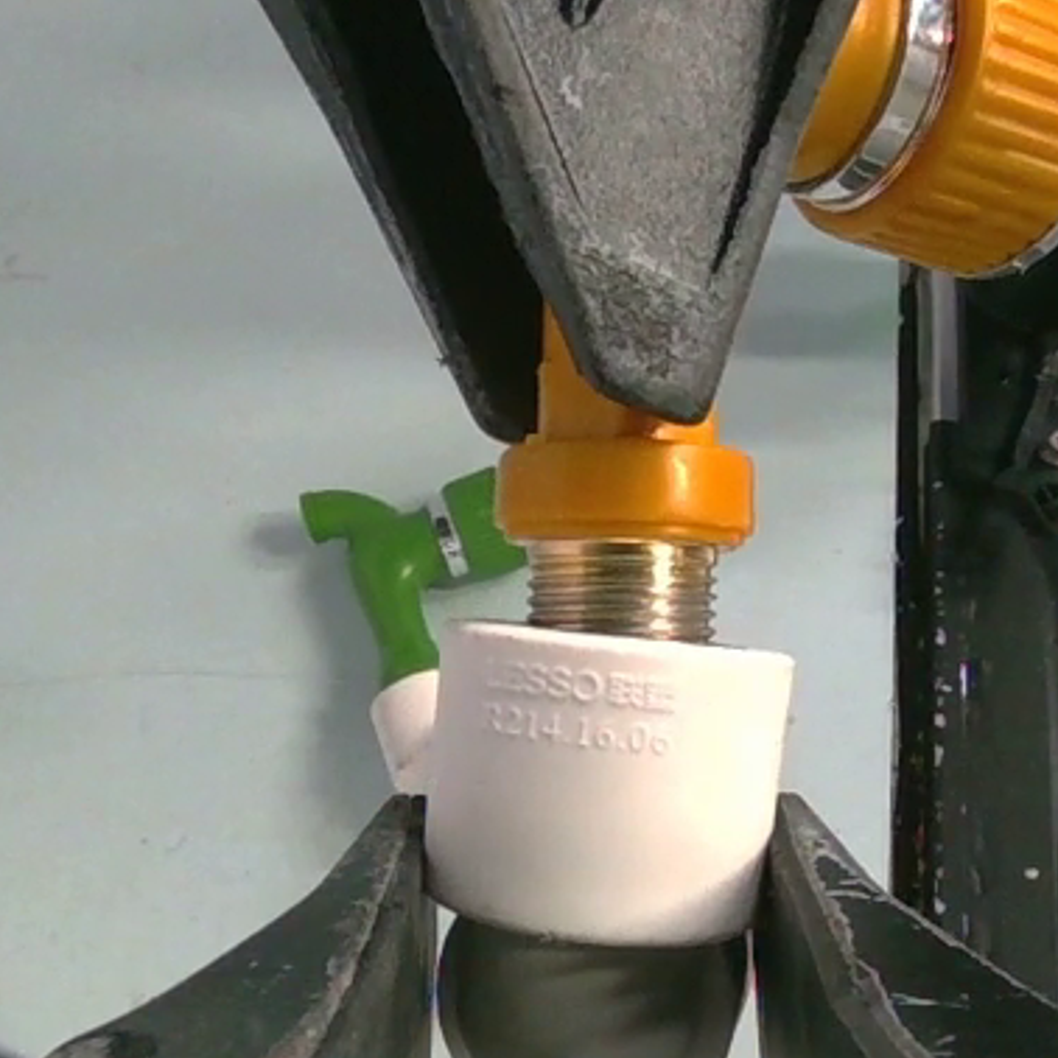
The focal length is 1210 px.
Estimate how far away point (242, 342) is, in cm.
51.5
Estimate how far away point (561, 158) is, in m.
0.103
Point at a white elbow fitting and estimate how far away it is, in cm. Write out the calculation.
Position in the image: (605, 745)
Endpoints: (429, 771), (774, 807)
Span in the image = sqrt((774 - 429)^2 + (807 - 771)^2) = 347 px
Actual span ≈ 3.5 cm
Depth = focal length * actual span / span in the image = 1210 * 3.5 / 347 = 12.2 cm
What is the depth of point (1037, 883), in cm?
39.7
